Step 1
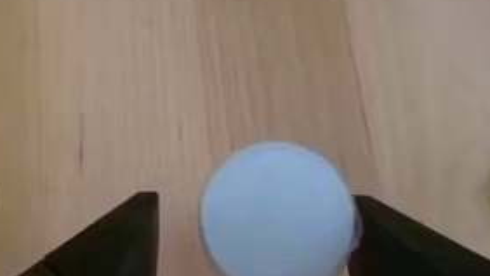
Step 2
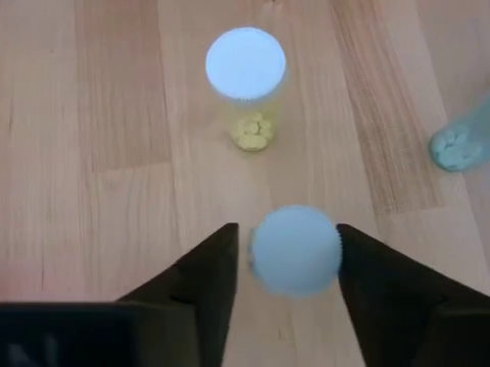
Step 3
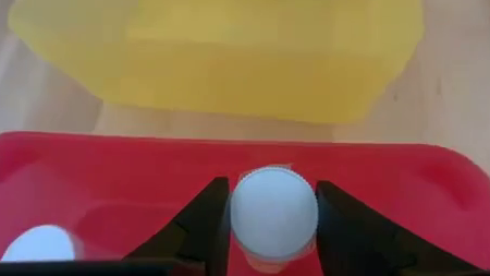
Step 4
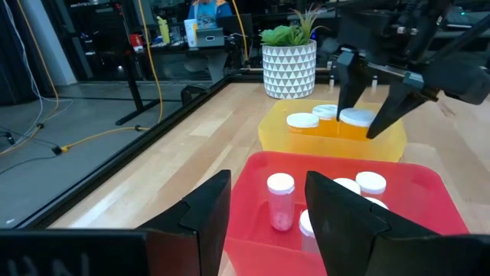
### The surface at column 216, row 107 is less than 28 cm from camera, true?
No

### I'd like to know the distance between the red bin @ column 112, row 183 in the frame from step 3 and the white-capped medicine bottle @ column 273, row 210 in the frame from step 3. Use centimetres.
9.1

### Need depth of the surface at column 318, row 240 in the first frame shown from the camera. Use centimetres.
9.7

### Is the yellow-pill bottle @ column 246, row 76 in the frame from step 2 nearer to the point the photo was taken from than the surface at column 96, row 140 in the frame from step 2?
Yes

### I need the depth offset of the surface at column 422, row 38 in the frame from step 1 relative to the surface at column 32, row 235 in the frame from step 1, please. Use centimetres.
2.9

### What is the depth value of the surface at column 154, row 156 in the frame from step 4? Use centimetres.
43.6

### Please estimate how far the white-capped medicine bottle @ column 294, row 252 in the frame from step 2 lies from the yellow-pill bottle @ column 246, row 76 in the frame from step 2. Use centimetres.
5.7

